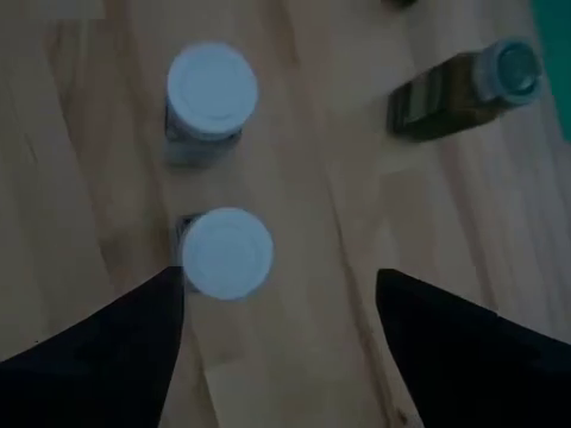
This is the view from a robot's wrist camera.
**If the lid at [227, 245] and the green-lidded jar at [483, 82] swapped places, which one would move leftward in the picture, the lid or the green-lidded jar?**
the green-lidded jar

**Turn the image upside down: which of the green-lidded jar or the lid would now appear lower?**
the green-lidded jar

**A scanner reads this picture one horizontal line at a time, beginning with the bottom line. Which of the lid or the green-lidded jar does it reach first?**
the lid

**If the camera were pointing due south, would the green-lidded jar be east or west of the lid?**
west

